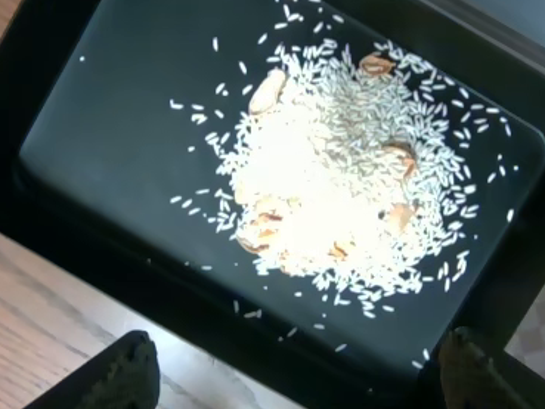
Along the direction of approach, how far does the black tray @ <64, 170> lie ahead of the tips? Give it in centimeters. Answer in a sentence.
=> Moving straight along its axis, the tool tip reaches the level of the black tray @ <64, 170> after 16.4 cm.
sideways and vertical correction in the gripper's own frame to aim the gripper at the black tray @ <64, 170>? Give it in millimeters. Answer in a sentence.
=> The in-plane displacement from the gripper axis to the black tray @ <64, 170> amounts to 125 mm left and 34 mm down.
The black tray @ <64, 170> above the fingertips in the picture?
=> Yes.
